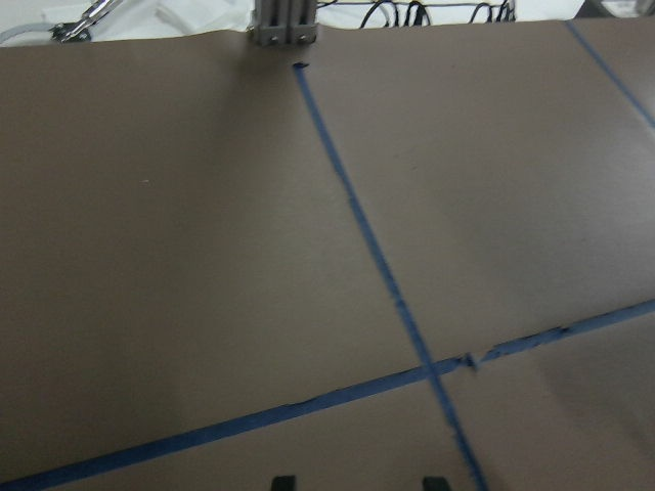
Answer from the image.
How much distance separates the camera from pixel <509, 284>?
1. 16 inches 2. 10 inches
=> 1
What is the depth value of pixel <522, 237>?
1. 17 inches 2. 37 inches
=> 1
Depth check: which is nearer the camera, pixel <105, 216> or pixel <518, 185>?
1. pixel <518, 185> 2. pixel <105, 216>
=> 2
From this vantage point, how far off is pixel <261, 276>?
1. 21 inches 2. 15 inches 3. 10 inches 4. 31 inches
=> 2
